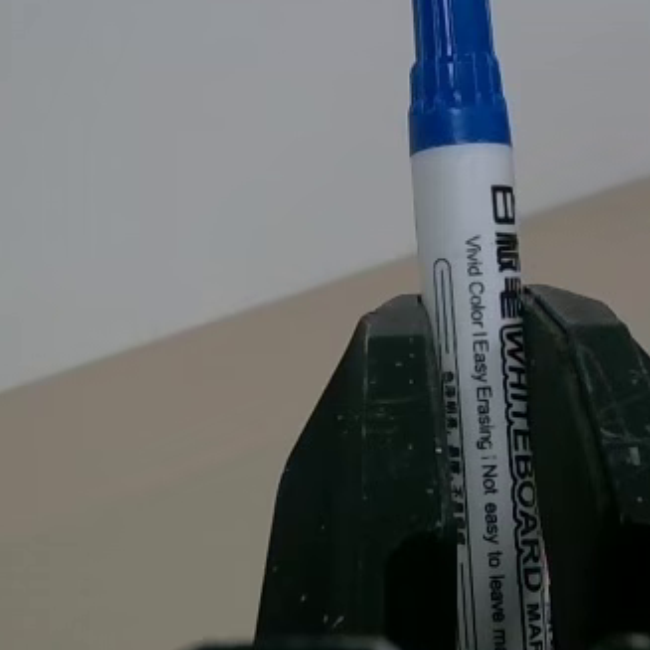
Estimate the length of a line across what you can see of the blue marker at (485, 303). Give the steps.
Actual span ≈ 1.1 cm
Opposite edges: (426, 309), (521, 300)
Span in the image = √((521 - 426)² + (309 - 300)²) = 95 px
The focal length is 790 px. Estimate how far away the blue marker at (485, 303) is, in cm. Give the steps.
Distance from the camera = focal length × actual span / span in the image = 790 × 1.1 / 95 = 9.1 cm
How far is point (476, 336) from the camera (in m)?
0.092
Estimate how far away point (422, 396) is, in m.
0.072
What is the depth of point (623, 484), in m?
0.062
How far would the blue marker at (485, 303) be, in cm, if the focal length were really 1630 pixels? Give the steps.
Distance from the camera = focal length × actual span / span in the image = 1630 × 1.1 / 95 = 18.9 cm
